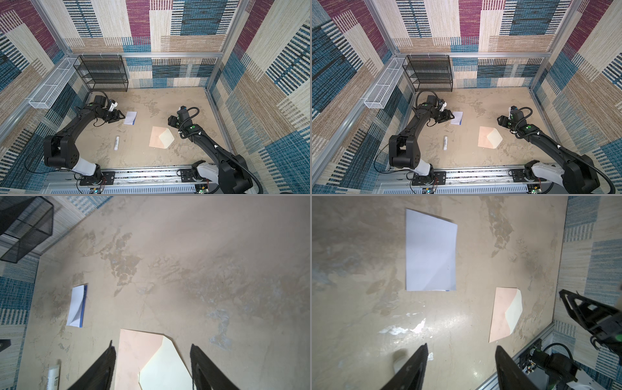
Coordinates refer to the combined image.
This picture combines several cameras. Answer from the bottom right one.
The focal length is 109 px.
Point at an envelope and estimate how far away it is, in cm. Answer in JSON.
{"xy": [500, 313], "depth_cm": 34.3}
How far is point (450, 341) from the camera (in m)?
0.25
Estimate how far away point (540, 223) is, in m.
0.41
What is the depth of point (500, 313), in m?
0.34
